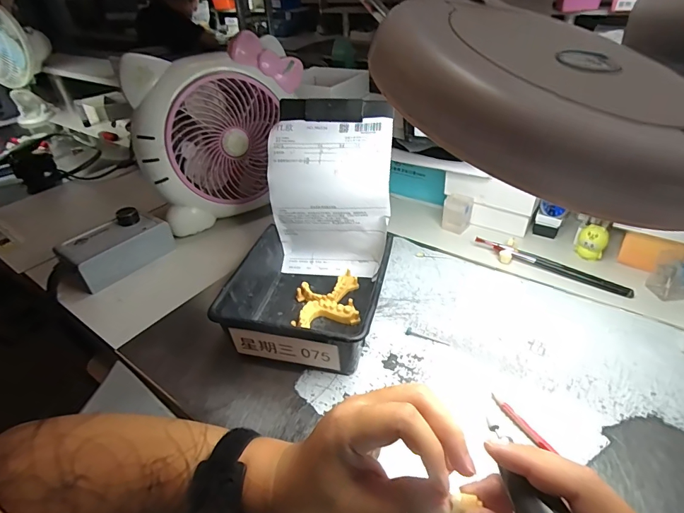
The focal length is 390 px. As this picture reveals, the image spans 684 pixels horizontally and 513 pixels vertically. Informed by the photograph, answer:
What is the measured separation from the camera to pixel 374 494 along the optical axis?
23.4cm

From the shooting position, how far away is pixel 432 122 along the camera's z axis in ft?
0.622

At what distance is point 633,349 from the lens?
0.407 metres

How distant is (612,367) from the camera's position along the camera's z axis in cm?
39.1

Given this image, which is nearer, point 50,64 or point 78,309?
point 78,309

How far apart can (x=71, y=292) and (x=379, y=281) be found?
1.286ft

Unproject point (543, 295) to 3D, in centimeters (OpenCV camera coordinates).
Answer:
(24.5, 4.7, 48.0)

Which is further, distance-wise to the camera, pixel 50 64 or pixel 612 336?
pixel 50 64

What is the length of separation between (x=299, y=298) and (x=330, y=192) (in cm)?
13.4

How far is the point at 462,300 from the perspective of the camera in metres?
0.482

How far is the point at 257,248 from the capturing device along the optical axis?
0.477m

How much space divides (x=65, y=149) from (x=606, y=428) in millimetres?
1286

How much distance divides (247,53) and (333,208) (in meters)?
0.284

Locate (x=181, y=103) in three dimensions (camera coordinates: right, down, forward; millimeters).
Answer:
(-224, -213, 550)

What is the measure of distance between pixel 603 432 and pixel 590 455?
3.0 centimetres

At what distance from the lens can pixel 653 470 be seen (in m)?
0.309

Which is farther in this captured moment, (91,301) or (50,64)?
(50,64)

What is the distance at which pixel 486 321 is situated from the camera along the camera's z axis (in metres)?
0.450

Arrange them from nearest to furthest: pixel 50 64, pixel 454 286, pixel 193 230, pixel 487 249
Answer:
1. pixel 454 286
2. pixel 487 249
3. pixel 193 230
4. pixel 50 64

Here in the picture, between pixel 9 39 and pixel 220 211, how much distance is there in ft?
3.118

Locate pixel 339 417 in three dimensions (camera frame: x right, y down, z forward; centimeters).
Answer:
(-0.2, 10.0, 24.5)

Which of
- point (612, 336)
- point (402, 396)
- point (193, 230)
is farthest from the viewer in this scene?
point (193, 230)

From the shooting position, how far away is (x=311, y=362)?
394 mm
